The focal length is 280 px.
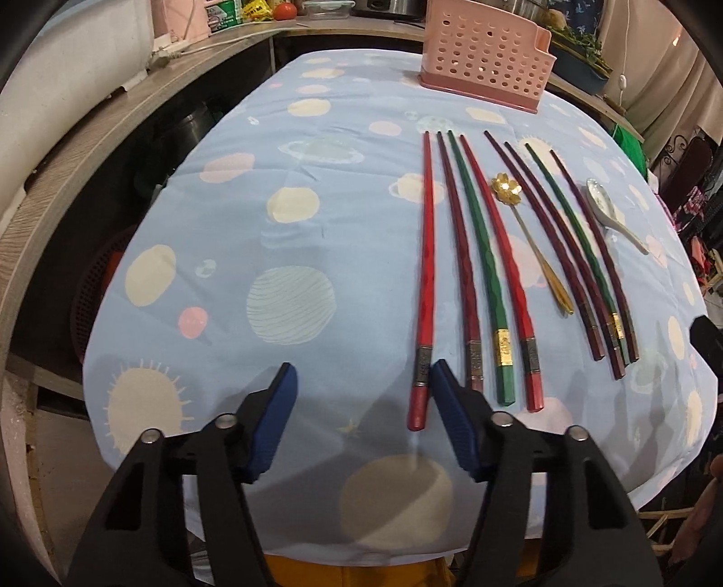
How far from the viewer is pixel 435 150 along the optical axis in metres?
0.211

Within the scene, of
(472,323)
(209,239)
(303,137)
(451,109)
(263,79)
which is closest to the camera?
(472,323)

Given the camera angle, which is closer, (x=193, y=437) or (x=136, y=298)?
(x=193, y=437)

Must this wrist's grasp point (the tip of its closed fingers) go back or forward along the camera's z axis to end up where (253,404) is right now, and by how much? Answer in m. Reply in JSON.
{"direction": "back", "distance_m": 0.048}

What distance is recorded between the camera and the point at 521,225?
6.90 inches

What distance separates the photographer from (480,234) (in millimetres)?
165

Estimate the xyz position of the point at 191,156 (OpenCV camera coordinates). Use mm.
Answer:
(-165, -132, 207)

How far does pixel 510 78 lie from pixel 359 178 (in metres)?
0.302

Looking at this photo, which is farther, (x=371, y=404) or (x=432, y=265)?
(x=432, y=265)

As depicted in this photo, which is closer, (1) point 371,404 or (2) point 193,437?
(2) point 193,437

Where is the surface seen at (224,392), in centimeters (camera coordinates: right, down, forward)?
(-6.7, 4.8, 11.7)

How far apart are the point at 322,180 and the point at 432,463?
185mm

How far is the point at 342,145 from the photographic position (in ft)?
0.680

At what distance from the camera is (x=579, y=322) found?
5.50 inches

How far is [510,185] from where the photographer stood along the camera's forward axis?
0.184 meters

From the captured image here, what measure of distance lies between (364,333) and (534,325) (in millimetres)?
99

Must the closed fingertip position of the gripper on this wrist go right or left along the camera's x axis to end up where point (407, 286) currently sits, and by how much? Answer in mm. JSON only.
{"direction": "right", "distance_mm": 25}

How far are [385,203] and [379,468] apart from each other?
0.154 metres

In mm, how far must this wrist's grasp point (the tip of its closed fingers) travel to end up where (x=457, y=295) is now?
64

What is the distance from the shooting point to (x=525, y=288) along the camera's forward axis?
150 millimetres

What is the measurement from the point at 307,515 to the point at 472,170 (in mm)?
256

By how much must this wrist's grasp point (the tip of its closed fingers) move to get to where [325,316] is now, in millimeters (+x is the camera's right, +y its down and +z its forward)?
(-18, -23, 7)

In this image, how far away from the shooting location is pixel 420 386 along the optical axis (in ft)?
0.398

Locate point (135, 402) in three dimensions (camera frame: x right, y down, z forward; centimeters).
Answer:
(-12.7, 6.1, 10.8)

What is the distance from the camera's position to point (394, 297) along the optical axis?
5.67 inches

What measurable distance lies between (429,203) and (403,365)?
110 mm

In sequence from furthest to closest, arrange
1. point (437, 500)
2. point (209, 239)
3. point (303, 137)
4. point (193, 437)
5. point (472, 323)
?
1. point (303, 137)
2. point (209, 239)
3. point (472, 323)
4. point (437, 500)
5. point (193, 437)
